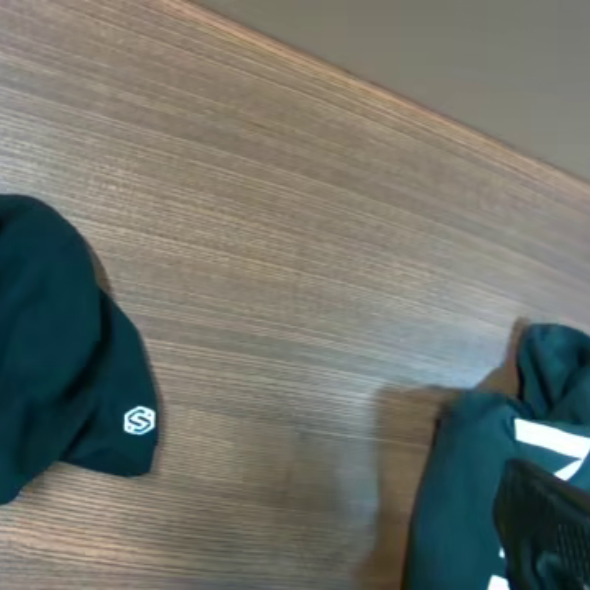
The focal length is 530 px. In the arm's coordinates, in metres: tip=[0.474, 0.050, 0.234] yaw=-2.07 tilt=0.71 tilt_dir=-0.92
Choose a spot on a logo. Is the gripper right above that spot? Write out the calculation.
Logo: at (138, 420)
Spot straight below the gripper: (109, 419)
Error right in the picture: about 0.016 m
Error up in the picture: about 0.000 m
Picture right, in the arm's axes = (cos(yaw), sin(yaw)) = (cos(-2.07), sin(-2.07)) = (-0.479, -0.878)
Picture up, in the arm's axes = (-sin(yaw), cos(yaw)) = (0.878, -0.479)
Move = error right * picture right + error up * picture up = 0.016 * (-0.479, -0.878) + 0.000 * (0.878, -0.479) = (-0.008, -0.014) m
New position = tip + move = (0.474, 0.050) + (-0.008, -0.014) = (0.466, 0.036) m
Length of the move = sqrt((-0.008)^2 + (-0.014)^2) = 0.016 m
Lined up (within 0.02 m)? 0.016 < 0.02, so yes
